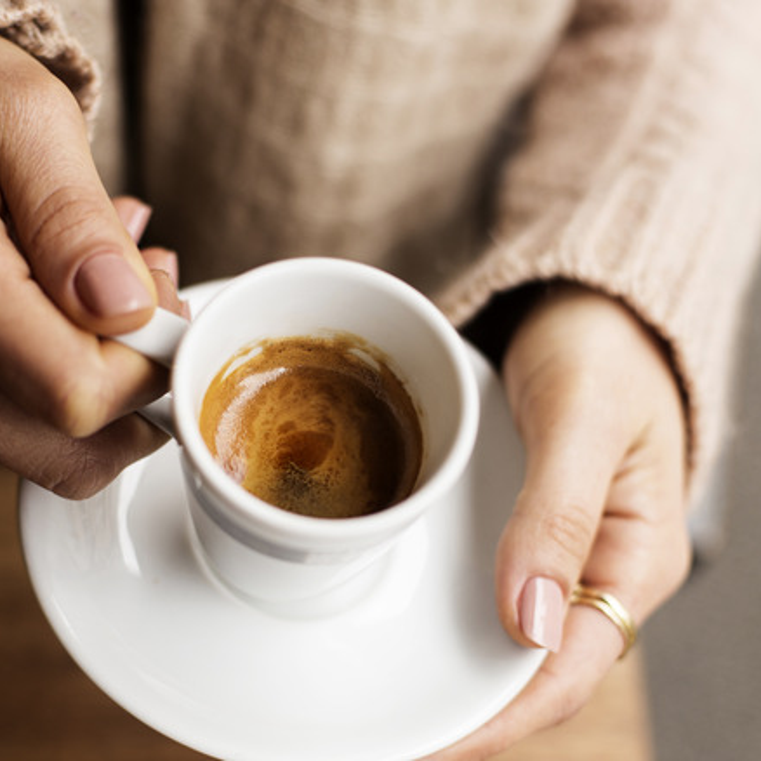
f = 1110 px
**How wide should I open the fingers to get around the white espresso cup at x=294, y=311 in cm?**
7.3 centimetres

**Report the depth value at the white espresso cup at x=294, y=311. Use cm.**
24.3 centimetres

